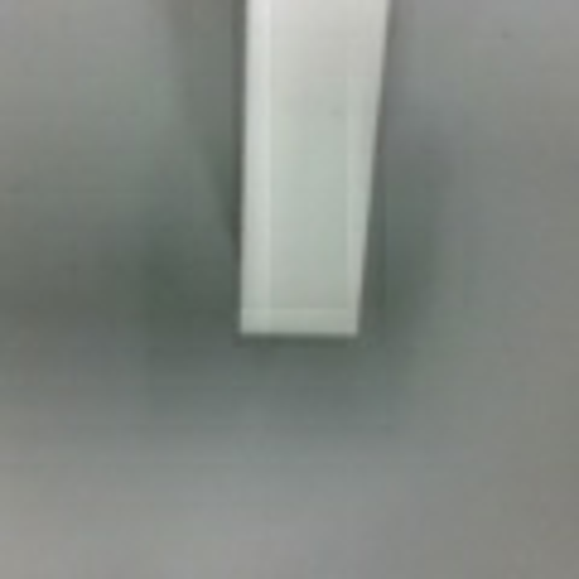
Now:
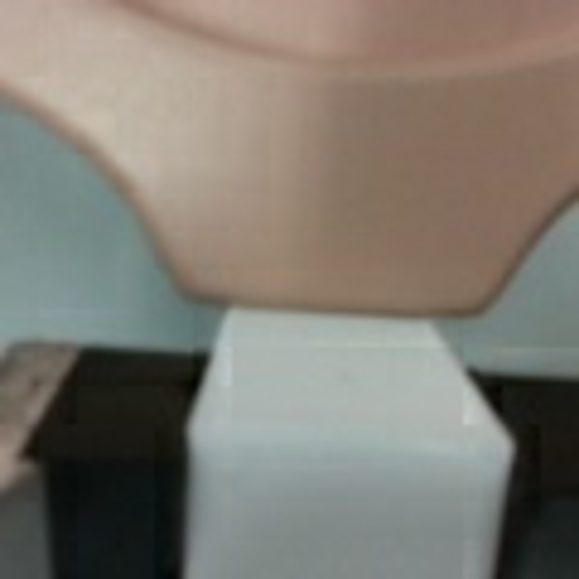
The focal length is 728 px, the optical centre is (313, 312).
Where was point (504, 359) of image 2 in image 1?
out of view
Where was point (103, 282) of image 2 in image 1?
out of view
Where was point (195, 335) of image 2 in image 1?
out of view
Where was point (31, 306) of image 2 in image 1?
out of view
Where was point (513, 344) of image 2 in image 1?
out of view
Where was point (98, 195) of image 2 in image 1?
out of view
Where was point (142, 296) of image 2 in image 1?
out of view
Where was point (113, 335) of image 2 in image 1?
out of view
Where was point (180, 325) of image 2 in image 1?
out of view
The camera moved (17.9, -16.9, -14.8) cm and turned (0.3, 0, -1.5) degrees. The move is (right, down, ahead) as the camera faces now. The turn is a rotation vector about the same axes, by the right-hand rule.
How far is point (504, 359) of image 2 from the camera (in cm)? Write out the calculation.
Same point in image 1: out of view, so can't triangulate
Estimated depth: about 27.2 cm
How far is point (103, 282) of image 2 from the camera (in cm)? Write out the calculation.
Same point in image 1: out of view, so can't triangulate
Estimated depth: about 25.2 cm
